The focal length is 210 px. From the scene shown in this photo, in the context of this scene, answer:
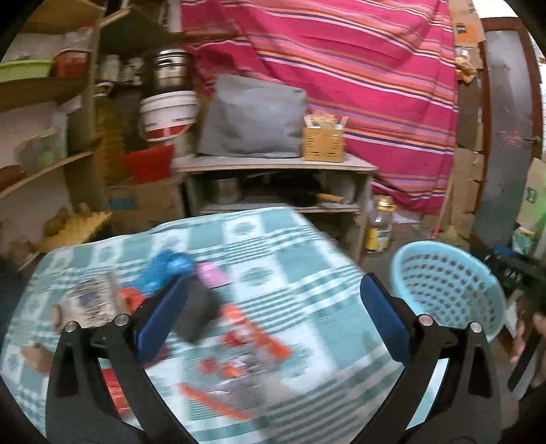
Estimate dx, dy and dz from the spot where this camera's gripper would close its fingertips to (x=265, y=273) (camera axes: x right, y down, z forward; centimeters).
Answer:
(-1.2, 5.3, 19.3)

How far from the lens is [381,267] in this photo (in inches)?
40.54

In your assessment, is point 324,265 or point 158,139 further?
point 158,139

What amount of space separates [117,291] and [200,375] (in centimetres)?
15.6

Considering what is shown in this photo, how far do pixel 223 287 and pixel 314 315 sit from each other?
139 mm

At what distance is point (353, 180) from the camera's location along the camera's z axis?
0.837 m

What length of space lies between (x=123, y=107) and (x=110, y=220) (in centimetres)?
59.5

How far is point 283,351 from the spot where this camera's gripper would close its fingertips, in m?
0.129

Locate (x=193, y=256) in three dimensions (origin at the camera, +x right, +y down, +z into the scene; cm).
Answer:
(-14.6, 7.1, 36.4)

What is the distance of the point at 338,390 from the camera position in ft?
0.488

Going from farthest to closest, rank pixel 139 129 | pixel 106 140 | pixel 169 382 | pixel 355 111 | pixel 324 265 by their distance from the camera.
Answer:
pixel 355 111 → pixel 139 129 → pixel 106 140 → pixel 324 265 → pixel 169 382

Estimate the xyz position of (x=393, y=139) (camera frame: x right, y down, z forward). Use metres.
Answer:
(0.715, -0.464, 1.041)

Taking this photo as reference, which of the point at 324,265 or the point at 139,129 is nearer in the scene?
the point at 324,265

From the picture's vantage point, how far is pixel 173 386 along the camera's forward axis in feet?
0.488

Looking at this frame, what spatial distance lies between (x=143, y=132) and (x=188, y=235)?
2.499ft

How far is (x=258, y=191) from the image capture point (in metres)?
1.019

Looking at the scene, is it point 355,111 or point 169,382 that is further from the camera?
point 355,111

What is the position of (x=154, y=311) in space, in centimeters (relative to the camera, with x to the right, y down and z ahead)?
(-4.9, 3.9, 7.1)

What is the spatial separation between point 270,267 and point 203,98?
40.12 inches

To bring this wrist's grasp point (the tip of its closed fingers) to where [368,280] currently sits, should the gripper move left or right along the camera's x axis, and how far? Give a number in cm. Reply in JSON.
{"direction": "right", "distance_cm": 5.0}

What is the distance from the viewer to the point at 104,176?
2.133 feet

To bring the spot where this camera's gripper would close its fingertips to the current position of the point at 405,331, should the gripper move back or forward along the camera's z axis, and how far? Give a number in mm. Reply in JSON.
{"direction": "back", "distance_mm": 71}

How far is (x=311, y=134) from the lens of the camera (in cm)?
74.6

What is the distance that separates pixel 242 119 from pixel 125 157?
0.500 meters

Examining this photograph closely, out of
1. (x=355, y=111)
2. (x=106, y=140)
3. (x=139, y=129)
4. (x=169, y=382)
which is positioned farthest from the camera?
(x=355, y=111)

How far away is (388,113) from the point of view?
97.6cm

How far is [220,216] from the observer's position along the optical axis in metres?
0.475
